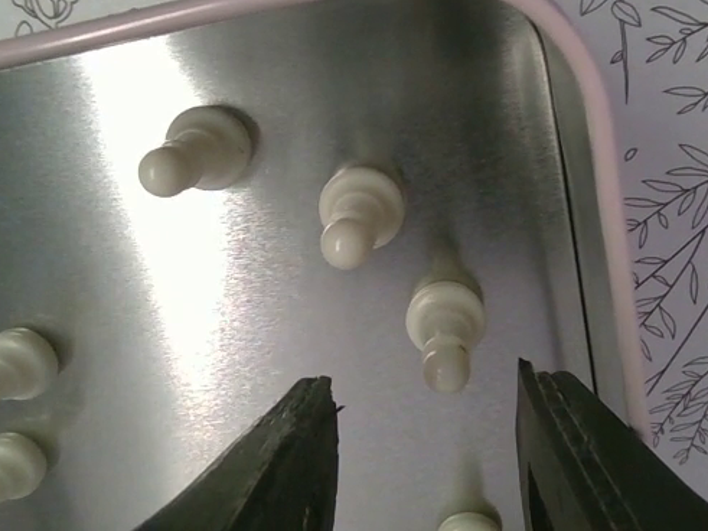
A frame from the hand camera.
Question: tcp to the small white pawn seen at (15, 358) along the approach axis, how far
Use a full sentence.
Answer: To be level with the small white pawn seen at (15, 358), the gripper must still advance 2.6cm.

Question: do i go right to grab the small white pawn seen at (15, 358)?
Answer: no

